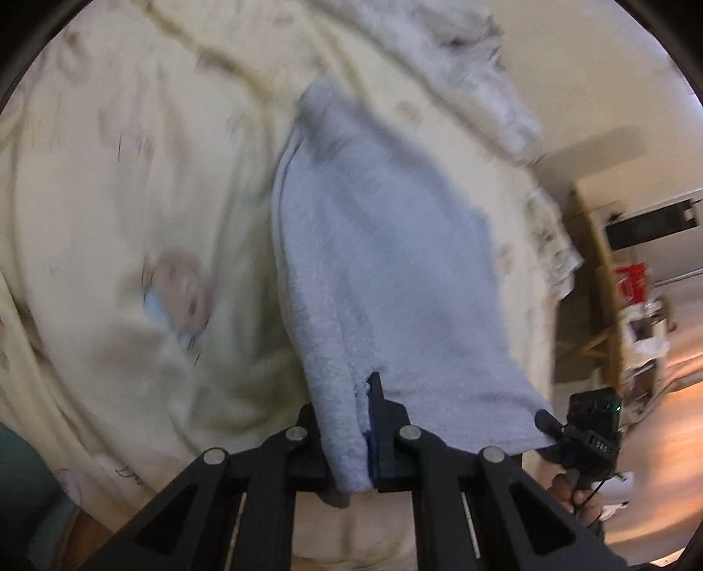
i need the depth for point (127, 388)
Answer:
~9.5 centimeters
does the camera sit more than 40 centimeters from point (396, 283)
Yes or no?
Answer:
no
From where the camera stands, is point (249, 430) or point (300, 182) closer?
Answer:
point (249, 430)
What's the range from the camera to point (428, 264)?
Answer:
~22.9 centimeters
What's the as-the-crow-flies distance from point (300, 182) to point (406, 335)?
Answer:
~14.2 centimeters
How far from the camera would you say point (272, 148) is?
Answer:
~19.6 centimeters
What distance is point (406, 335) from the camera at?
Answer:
~19.8 centimeters
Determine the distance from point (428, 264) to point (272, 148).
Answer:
~17.0 centimeters
